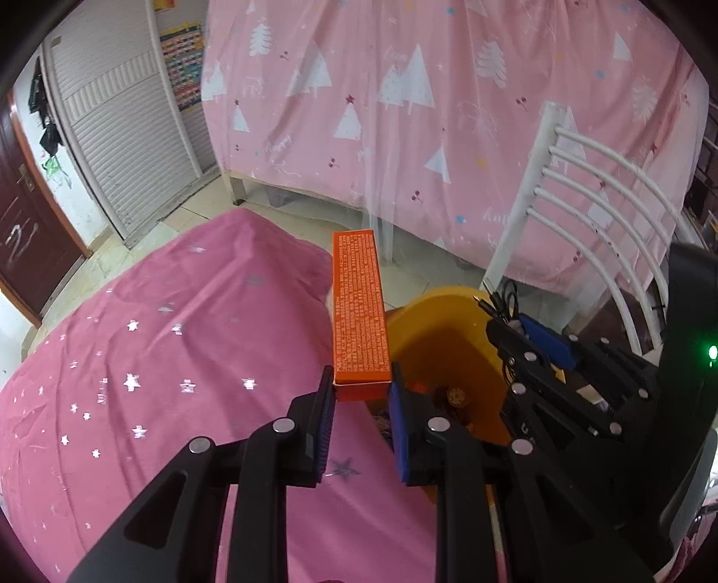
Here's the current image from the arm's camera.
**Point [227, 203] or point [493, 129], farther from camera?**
point [227, 203]

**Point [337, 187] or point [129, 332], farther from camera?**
point [337, 187]

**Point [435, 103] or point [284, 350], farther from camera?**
point [435, 103]

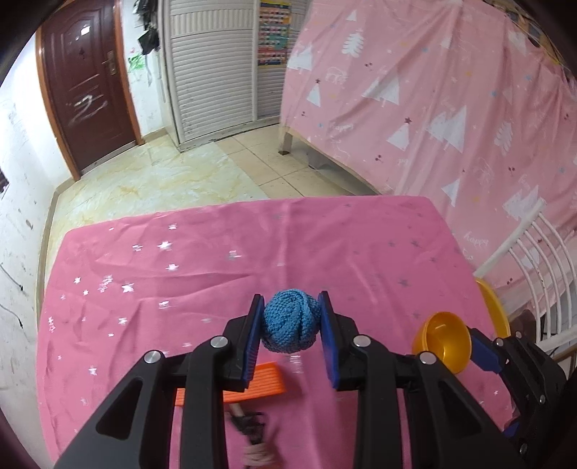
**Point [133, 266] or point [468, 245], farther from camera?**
point [468, 245]

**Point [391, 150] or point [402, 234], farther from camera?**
point [391, 150]

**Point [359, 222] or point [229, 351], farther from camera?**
point [359, 222]

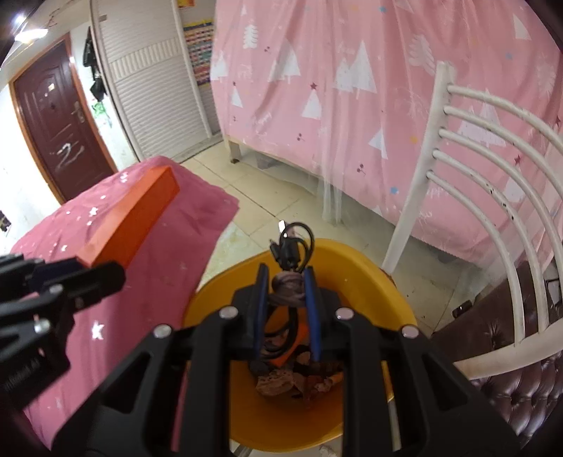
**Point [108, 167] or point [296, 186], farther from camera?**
point [108, 167]

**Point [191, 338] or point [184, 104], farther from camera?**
point [184, 104]

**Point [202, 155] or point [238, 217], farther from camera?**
point [202, 155]

